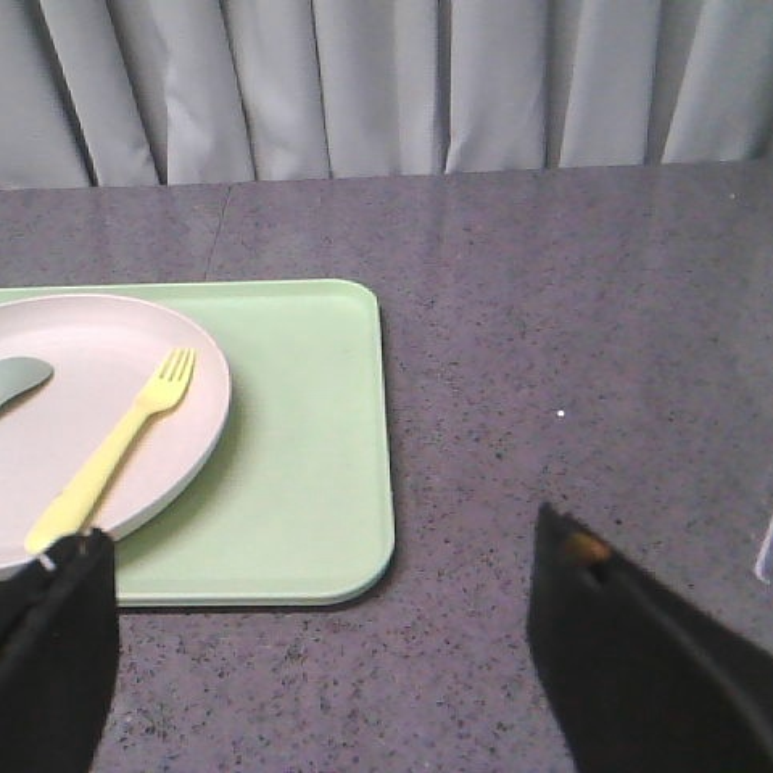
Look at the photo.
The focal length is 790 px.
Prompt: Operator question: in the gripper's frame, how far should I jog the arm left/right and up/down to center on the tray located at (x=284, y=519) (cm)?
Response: Move the gripper 1.4 centimeters left and 13.6 centimeters down.

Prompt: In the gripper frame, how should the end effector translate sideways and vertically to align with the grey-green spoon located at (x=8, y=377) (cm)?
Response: Go 17.8 centimeters left and 9.9 centimeters down.

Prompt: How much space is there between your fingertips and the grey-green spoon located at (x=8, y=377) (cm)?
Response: It's 39.5 centimeters.

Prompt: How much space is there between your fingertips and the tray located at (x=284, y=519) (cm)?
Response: It's 27.8 centimeters.

